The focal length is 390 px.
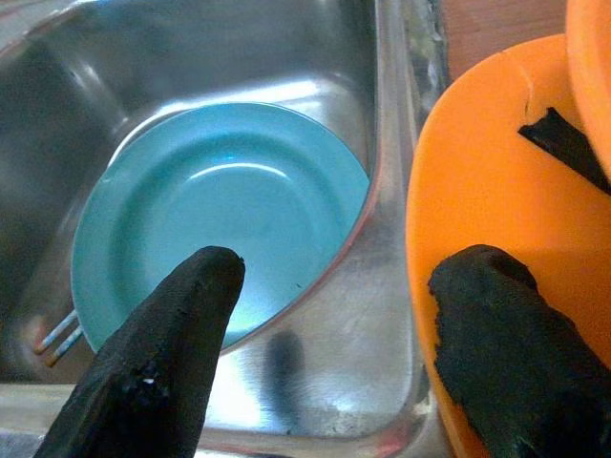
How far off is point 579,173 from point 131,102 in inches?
17.46

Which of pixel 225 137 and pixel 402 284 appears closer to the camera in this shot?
pixel 402 284

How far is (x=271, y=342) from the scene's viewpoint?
0.122 m

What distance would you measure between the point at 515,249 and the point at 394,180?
0.165 ft

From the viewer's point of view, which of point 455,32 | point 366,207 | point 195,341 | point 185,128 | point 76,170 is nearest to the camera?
point 195,341

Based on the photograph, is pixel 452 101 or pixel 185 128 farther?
pixel 185 128

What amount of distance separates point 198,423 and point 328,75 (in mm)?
370

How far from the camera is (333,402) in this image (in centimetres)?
10.6

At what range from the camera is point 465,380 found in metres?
0.081

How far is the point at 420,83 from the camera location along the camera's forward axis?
0.177 m

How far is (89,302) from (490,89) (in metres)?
0.283

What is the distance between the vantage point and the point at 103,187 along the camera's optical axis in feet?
1.042

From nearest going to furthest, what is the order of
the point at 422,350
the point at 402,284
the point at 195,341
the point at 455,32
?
the point at 195,341, the point at 422,350, the point at 402,284, the point at 455,32

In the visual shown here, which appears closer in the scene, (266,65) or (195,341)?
(195,341)

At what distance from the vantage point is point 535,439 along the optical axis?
0.062 meters

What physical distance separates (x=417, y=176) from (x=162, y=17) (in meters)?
0.385

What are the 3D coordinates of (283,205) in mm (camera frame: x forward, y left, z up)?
(305, 18, 17)

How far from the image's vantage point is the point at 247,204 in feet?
1.030

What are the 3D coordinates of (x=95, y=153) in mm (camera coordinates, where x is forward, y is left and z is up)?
(418, 229, 81)

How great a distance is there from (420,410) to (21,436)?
0.409ft

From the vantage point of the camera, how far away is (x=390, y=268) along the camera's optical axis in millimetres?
124

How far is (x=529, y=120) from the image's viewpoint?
13.1 centimetres

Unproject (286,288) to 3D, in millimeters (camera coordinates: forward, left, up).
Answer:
(264, 13, -43)
